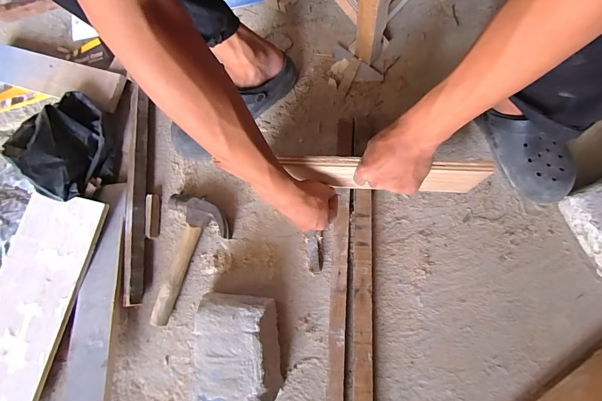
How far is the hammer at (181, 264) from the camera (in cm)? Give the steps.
Opposite edges: (181, 194), (160, 327)
True size across the view ≈ 23.6 cm
Size in pixels = √((181 − 160)² + (327 − 194)²) = 135 px
Focal length ≈ 320 px
Distance = focal length × true size / size in pixels = 320 × 23.6 / 135 = 55.9 cm
